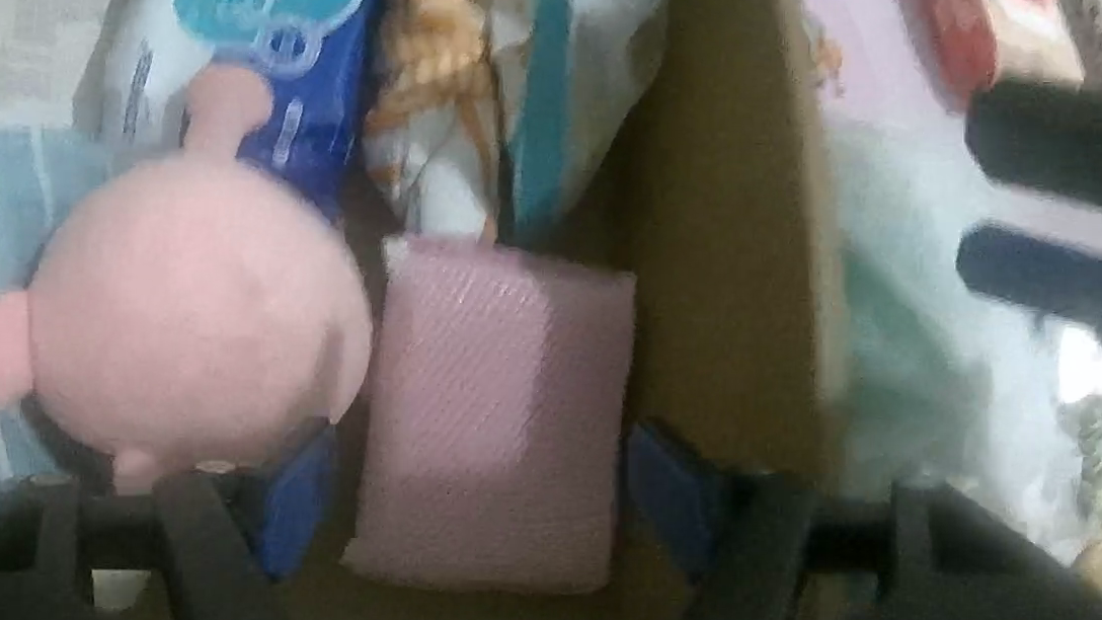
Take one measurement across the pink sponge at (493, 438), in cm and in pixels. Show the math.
True span ≈ 10.9 cm
Endpoints: (474, 591), (518, 251)
Span in pixels = √((518 - 474)² + (591 - 251)²) = 343 px
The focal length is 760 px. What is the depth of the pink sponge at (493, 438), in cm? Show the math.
Distance = focal length · true span / span in pixels = 760 · 10.9 / 343 = 24.2 cm
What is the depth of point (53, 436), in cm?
18.2
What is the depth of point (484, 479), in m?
0.224
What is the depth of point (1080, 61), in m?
0.398
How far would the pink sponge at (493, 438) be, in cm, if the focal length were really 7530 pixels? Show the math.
Distance = focal length · true span / span in pixels = 7530 · 10.9 / 343 = 239.3 cm
